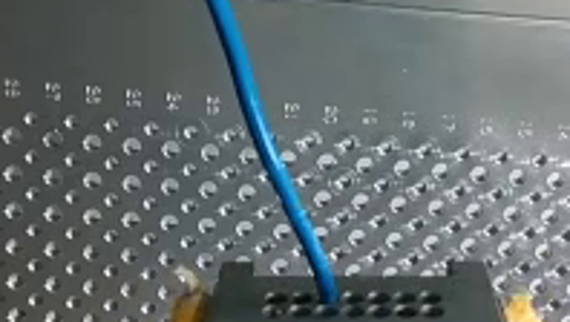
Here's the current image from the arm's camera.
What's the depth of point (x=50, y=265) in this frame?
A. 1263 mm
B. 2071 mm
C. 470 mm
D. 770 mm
C.

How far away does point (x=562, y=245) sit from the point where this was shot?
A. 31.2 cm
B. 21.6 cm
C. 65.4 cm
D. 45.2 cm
D.

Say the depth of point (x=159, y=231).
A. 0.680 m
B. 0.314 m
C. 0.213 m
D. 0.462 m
D.

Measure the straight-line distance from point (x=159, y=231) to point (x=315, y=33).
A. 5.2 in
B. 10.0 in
A.

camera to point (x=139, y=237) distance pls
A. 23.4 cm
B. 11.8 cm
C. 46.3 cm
C.

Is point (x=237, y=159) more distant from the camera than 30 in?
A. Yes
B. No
B.

